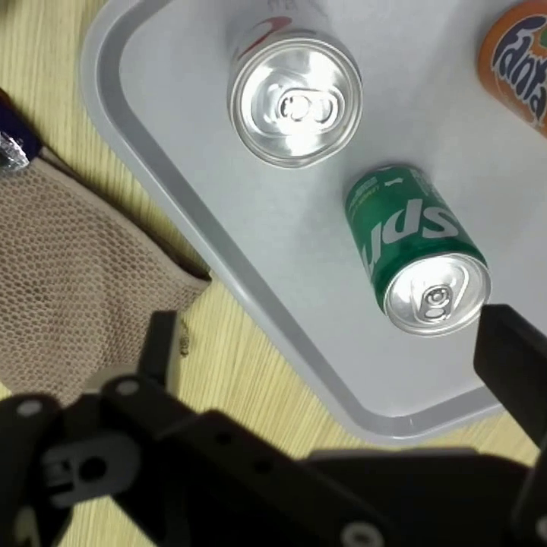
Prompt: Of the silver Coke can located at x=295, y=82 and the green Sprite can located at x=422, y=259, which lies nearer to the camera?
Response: the silver Coke can

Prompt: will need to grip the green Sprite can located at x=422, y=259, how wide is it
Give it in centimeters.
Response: 5.4 centimeters

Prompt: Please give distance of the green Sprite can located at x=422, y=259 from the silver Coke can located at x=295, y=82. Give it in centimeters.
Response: 10.8 centimeters

